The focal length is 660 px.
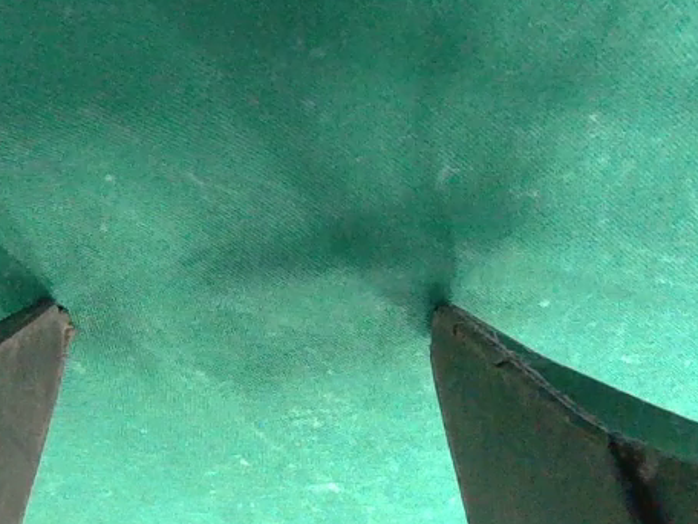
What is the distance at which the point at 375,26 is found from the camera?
0.350 ft

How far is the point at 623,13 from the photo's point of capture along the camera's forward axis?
0.357 feet

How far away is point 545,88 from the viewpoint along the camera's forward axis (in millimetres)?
117

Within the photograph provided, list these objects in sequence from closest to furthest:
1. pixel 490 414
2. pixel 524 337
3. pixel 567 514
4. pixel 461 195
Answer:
pixel 567 514 → pixel 490 414 → pixel 461 195 → pixel 524 337

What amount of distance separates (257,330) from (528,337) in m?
0.063

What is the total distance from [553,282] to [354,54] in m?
0.070

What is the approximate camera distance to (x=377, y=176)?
12.6 cm

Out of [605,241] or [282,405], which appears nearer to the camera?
[605,241]

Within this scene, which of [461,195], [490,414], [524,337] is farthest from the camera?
[524,337]

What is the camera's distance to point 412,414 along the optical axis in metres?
0.176

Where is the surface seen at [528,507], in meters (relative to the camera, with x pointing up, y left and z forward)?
(-0.034, -0.025, 0.097)

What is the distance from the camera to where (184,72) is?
0.108 metres

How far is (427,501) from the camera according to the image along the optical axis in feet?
0.671

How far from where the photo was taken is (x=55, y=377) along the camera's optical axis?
0.455 ft

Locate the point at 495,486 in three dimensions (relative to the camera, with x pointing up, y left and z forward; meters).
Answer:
(-0.036, -0.023, 0.110)

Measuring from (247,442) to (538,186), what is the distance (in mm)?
102

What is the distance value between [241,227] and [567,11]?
69 millimetres

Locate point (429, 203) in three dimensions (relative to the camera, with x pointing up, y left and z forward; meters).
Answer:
(0.012, -0.015, 0.132)

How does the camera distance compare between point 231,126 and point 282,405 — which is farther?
point 282,405

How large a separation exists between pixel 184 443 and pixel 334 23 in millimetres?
122

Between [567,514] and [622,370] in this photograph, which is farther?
[622,370]

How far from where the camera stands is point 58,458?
0.180 m

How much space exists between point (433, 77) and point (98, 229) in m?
0.071
